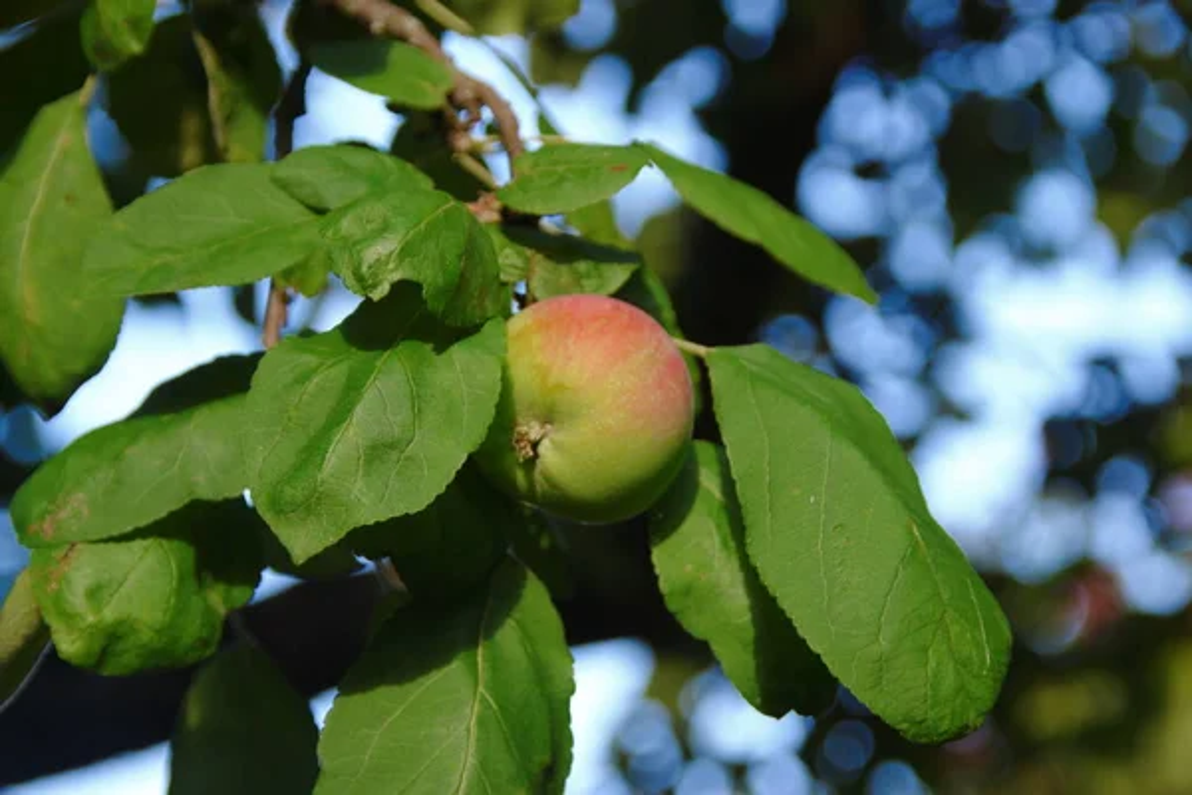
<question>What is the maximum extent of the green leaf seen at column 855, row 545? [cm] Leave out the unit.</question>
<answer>9.7</answer>
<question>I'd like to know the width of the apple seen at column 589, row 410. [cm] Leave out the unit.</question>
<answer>5.0</answer>
